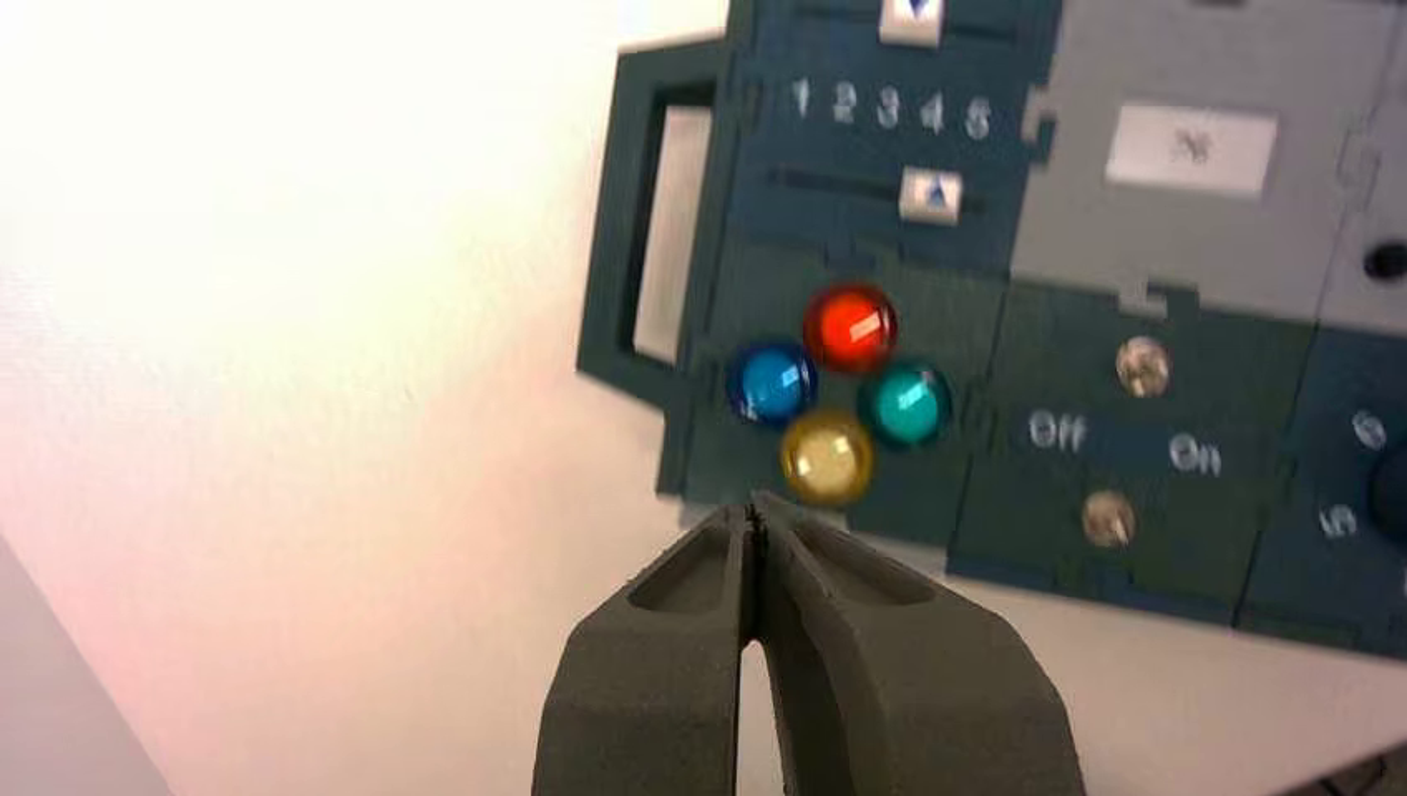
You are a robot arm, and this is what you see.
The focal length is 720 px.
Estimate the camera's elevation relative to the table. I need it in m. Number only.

0.342

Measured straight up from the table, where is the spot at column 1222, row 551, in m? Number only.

0.085

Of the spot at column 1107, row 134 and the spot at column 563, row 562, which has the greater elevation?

spot at column 1107, row 134

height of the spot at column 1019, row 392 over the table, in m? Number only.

0.086

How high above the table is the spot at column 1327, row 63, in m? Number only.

0.083

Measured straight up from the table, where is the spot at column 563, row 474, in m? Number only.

0.000

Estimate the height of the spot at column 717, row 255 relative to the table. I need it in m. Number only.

0.086

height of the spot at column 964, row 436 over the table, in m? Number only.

0.086

